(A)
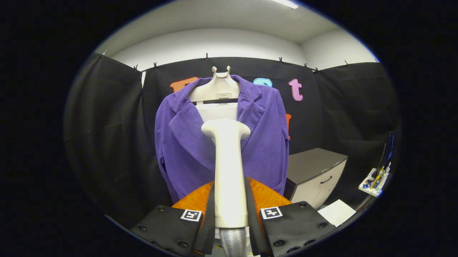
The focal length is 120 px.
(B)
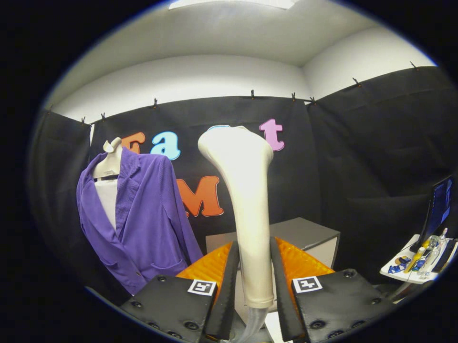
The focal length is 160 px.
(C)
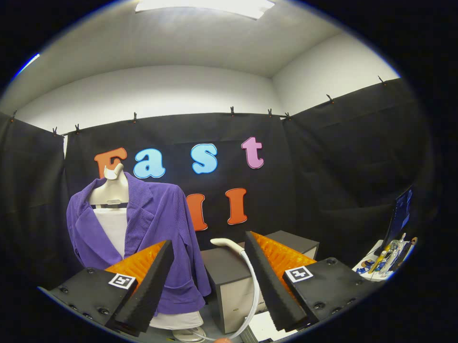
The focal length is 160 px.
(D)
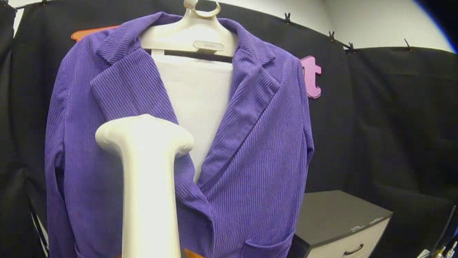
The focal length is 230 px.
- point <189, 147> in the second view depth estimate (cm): 128.9
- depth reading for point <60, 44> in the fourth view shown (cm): 90.6
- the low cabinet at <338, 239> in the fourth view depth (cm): 49.1
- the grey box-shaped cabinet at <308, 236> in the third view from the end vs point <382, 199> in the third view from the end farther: point <382, 199> in the third view from the end
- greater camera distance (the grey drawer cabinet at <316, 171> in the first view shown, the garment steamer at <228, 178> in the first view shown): grey drawer cabinet
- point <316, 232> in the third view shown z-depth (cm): 132.6
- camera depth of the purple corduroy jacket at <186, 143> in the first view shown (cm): 32.3
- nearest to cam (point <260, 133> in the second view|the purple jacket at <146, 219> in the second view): purple jacket at <146, 219> in the second view
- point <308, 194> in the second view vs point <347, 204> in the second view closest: point <347, 204> in the second view
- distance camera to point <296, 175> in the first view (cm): 49.7
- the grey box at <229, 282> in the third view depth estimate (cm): 46.6
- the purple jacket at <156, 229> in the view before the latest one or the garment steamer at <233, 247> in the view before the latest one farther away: garment steamer
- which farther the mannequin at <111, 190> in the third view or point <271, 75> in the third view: point <271, 75> in the third view
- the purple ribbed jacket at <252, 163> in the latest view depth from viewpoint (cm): 36.4
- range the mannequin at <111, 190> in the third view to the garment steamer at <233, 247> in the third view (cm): 70.4
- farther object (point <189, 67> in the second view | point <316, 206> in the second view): point <189, 67> in the second view
